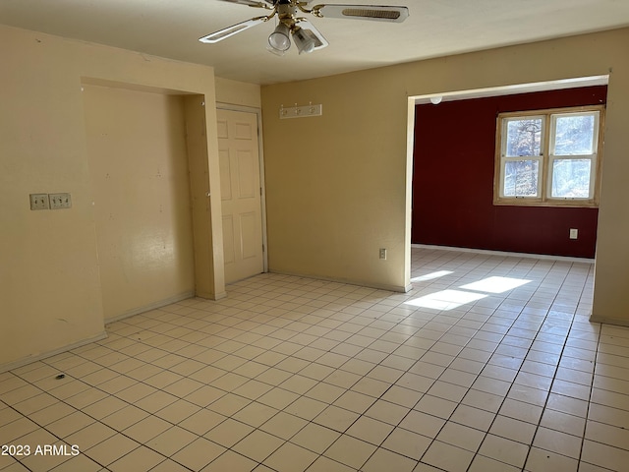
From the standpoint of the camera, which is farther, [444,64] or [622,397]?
[444,64]

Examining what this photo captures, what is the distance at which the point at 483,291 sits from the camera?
4.57 m

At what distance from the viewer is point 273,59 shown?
3.92 meters

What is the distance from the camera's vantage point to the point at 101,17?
273 centimetres

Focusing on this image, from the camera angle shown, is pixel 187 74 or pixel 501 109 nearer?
pixel 187 74

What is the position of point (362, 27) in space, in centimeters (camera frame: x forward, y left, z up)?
(303, -34, 150)

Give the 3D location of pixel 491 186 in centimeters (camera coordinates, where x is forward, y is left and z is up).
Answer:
(628, -264, 74)

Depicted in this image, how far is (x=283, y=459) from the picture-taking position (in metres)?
1.99

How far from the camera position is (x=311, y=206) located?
5105 millimetres

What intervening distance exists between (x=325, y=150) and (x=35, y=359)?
3385mm

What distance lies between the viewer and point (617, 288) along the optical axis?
3.46m

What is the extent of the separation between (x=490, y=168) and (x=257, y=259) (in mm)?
3675

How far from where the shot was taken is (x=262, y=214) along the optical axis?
5445 mm

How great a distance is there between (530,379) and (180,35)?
3.40 metres

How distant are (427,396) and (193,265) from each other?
294 centimetres

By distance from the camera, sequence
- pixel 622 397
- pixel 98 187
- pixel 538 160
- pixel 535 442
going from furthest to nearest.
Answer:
pixel 538 160
pixel 98 187
pixel 622 397
pixel 535 442

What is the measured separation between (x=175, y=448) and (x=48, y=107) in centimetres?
252

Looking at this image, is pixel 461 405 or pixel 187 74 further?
pixel 187 74

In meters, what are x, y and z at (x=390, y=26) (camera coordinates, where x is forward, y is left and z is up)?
(3.02, -0.54, 1.50)

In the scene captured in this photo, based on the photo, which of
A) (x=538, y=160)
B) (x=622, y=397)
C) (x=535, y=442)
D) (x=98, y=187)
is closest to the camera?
(x=535, y=442)

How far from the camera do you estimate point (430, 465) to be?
1.92 metres

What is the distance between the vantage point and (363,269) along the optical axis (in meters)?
4.82

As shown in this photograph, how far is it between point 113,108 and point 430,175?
4.79 m
